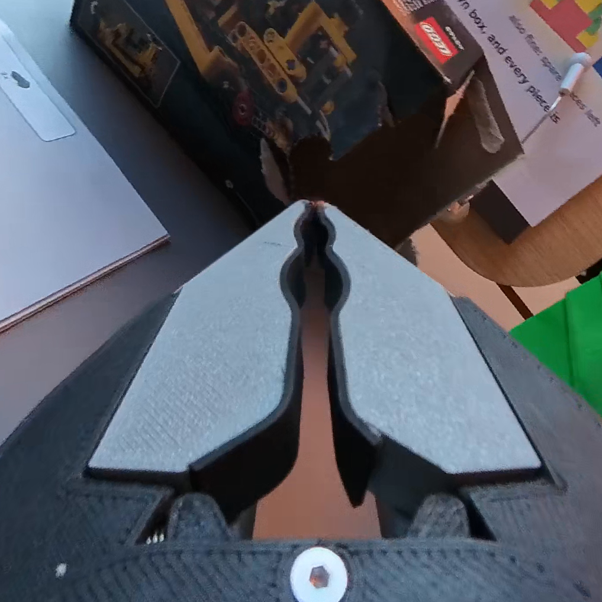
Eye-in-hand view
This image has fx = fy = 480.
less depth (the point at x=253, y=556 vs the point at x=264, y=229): The point at x=253, y=556.
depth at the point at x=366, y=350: 8cm.
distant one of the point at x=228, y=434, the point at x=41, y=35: The point at x=41, y=35.
